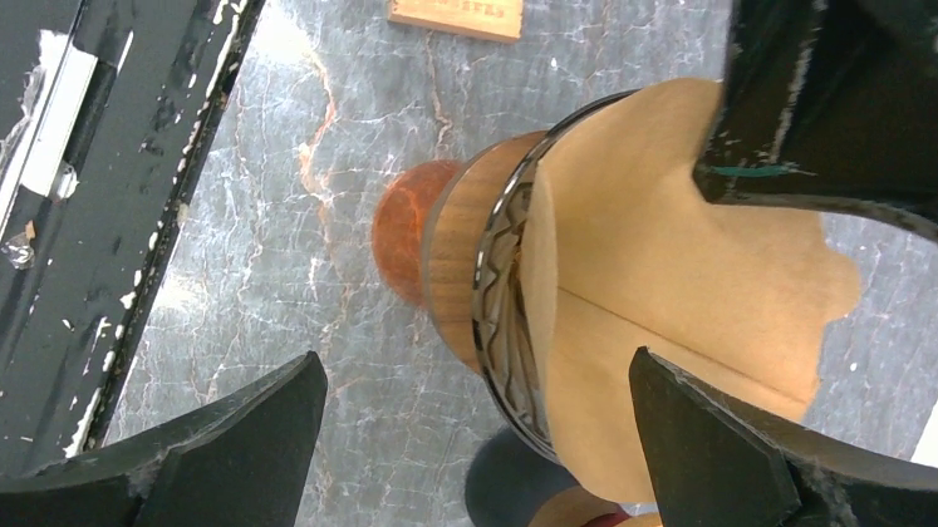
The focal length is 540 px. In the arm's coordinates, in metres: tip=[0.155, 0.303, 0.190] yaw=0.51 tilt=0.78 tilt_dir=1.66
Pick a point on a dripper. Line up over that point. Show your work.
Dripper: pixel (500, 308)
Spot straight below the gripper: (476, 363)
Offset right in the picture: about 0.004 m
Offset up in the picture: about 0.017 m
Picture right, in the arm's axes = (cos(yaw), sin(yaw)) = (cos(0.51), sin(0.51)) = (0.873, 0.488)
Picture up, in the arm's axes = (-sin(yaw), cos(yaw)) = (-0.488, 0.873)
Move = offset right * picture right + offset up * picture up = 0.004 * (0.873, 0.488) + 0.017 * (-0.488, 0.873) = (-0.005, 0.017) m
New position = tip + move = (0.155, 0.303) + (-0.005, 0.017) = (0.150, 0.320) m
Length of the move = sqrt((-0.005)^2 + 0.017^2) = 0.018 m
Lined up before moving (within 0.02 m)? 0.018 < 0.02, so yes
